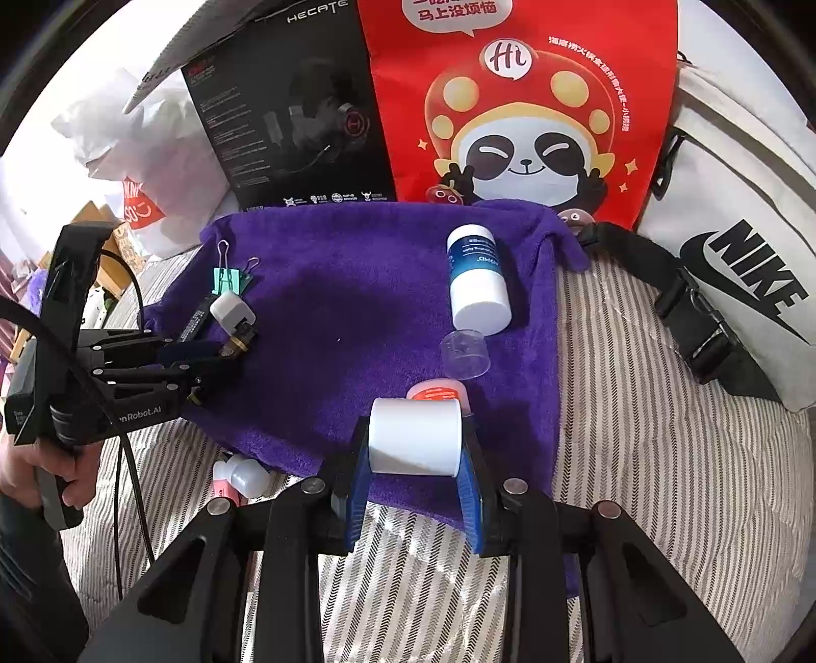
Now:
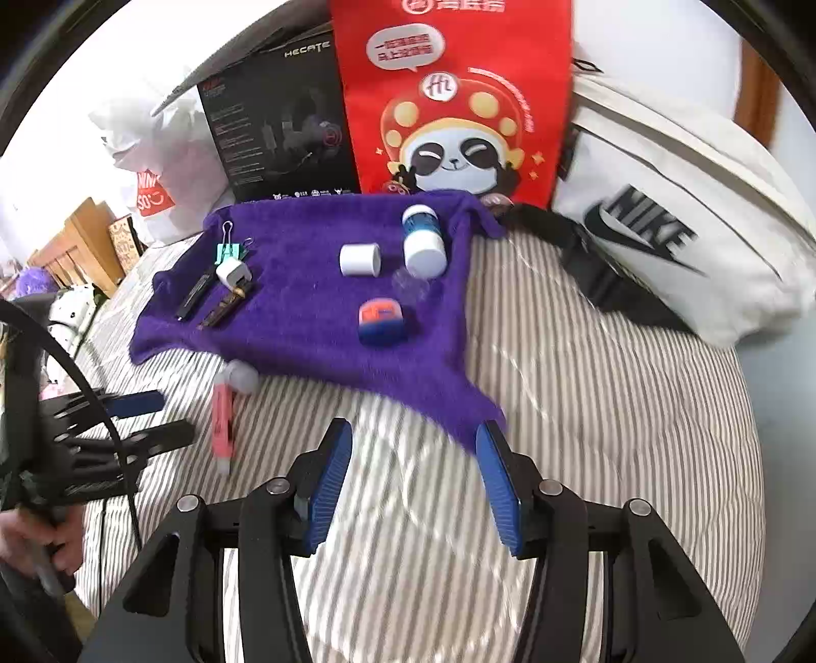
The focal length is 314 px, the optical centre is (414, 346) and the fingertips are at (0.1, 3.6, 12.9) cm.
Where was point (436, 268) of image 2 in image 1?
[499, 323]
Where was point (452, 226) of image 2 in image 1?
[526, 254]
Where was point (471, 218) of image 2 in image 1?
[553, 245]
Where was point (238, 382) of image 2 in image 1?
[244, 486]
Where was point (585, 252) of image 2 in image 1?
[692, 303]
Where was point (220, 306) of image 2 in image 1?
[217, 360]
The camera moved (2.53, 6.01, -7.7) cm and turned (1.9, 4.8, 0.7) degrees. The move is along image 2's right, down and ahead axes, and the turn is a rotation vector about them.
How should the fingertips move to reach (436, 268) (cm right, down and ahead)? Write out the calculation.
In image 1: (499, 323)
Lens distortion: small
With the camera's turn undone = (499, 323) rotated by (-1.9, -4.8, -0.7) degrees = (471, 333)
Parallax in y = 333 - 268 = 65 px
Pixels from centre = 333 - 346 = -13 px
Depth = (focal length * move down - pixels from centre * move ahead) / parallax = (314 * 6.01 - (-13) * (-7.7)) / 65 = (1887.14 - 100.1) / 65 = 1787.04 / 65 = 27.5 cm
Right of the camera ≈ 2.0 cm
Down from the camera ≈ -7.0 cm
From the fingertips = (right, down, depth) - fingertips = (2.0, -7.0, 27.5) - (0.1, 3.6, 12.9) = (1.9, -10.6, 14.6) cm
Between the fingers? no
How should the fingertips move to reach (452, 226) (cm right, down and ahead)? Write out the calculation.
In image 1: (526, 254)
Lens distortion: too large to triangulate
Depth ≈ 29.0 cm
Right of the camera ≈ 3.7 cm
Down from the camera ≈ -11.8 cm
From the fingertips = (right, down, depth) - fingertips = (3.7, -11.8, 29.0) - (0.1, 3.6, 12.9) = (3.6, -15.4, 16.1) cm
Between the fingers? no
